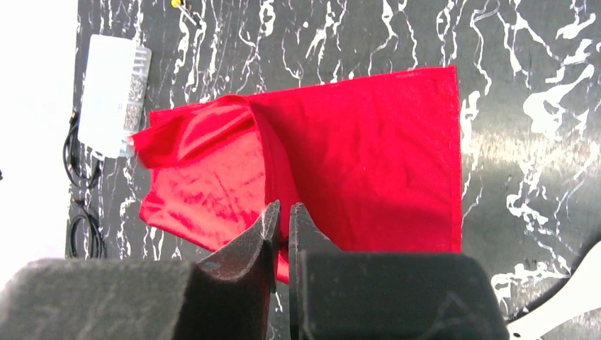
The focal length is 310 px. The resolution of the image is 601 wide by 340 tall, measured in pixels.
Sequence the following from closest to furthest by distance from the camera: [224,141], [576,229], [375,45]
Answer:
1. [576,229]
2. [375,45]
3. [224,141]

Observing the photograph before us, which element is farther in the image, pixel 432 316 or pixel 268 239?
pixel 268 239

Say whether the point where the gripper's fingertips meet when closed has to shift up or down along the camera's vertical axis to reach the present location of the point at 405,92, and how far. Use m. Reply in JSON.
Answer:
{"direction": "up", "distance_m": 0.096}

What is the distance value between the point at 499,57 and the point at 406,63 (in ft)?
0.254

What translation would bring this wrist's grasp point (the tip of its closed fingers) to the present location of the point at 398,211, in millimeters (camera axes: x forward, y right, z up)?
(151, 103, -20)

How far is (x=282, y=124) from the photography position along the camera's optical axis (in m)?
0.373

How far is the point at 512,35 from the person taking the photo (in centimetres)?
25.2

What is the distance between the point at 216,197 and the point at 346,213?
0.204 m

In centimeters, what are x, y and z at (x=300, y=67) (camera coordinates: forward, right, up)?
(36.4, -0.1, 12.5)

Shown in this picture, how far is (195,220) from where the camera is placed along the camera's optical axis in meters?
0.457

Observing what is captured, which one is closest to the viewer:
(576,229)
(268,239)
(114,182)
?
(268,239)

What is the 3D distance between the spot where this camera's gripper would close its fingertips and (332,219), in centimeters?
19.5

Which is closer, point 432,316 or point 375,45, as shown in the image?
point 432,316

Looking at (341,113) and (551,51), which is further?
(341,113)

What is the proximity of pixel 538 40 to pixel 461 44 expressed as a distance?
0.055m

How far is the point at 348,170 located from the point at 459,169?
0.107 m

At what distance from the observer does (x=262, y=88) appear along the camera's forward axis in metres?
0.396

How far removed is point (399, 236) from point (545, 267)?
115 mm

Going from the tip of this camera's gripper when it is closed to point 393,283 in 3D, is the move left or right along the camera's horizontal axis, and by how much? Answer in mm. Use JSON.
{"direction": "right", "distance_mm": 18}

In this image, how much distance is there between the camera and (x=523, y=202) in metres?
0.248

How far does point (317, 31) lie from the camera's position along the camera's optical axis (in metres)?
0.352

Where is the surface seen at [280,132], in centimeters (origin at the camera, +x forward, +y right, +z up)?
(37.4, -2.5, 4.9)

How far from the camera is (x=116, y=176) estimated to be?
597mm

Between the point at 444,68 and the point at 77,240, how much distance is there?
803 millimetres

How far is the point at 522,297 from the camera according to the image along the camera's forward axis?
0.815 ft

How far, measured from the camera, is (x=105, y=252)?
0.625 metres

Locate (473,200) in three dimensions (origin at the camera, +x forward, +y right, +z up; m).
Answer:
(0.267, 0.151, -0.024)
